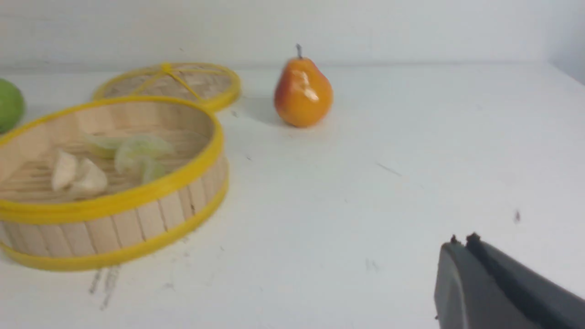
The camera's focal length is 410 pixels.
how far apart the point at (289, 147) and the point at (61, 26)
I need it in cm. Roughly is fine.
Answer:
52
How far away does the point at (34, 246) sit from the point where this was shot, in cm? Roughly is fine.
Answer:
33
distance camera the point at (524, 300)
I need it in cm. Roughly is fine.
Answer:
8
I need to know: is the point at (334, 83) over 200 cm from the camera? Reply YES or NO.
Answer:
NO.
